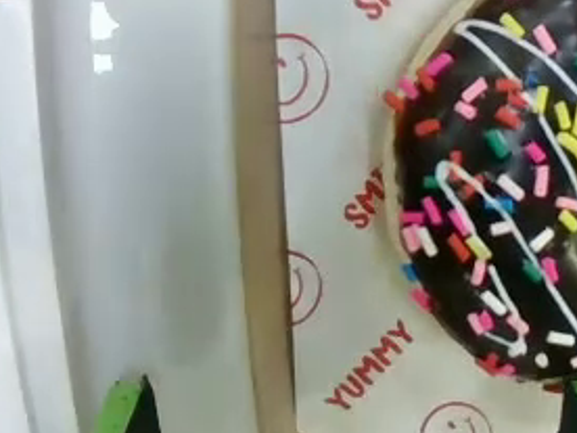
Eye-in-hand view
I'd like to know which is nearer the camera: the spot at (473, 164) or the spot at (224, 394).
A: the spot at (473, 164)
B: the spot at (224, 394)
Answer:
A
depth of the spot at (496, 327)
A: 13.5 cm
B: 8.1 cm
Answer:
A
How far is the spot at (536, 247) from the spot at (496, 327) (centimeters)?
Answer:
1.8 cm
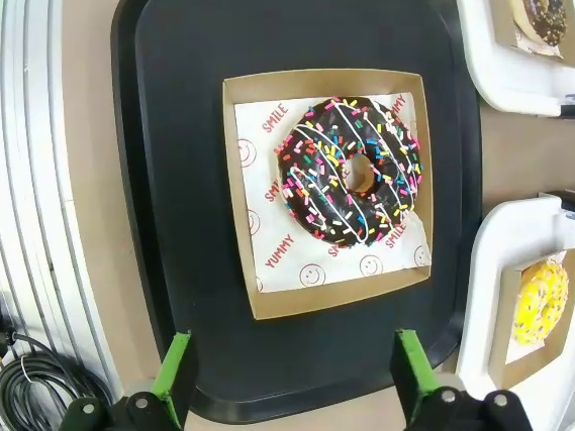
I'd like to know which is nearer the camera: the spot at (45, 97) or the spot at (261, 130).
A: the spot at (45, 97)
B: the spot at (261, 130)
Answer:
B
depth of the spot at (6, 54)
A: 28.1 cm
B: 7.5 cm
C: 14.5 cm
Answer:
A
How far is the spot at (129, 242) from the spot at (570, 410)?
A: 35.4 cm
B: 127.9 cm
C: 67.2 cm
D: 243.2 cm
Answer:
C
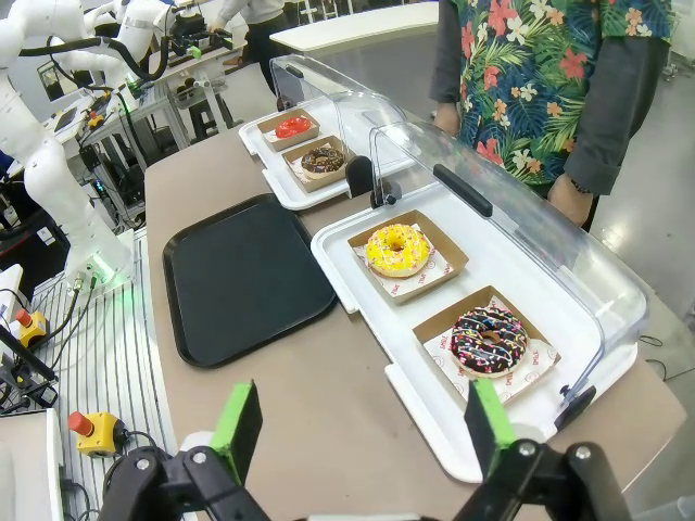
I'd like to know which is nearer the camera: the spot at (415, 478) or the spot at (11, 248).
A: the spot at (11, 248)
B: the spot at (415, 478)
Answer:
B
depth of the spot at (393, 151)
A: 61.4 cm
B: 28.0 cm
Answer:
A
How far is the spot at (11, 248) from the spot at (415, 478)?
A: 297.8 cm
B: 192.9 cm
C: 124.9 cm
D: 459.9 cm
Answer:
B
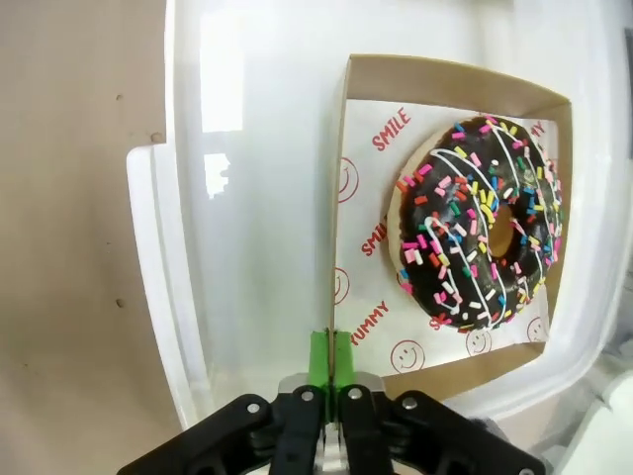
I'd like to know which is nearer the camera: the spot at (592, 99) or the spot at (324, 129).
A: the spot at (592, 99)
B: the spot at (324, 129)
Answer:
B
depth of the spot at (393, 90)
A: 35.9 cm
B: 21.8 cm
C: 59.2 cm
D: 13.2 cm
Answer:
D
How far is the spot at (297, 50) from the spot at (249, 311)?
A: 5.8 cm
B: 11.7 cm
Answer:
B
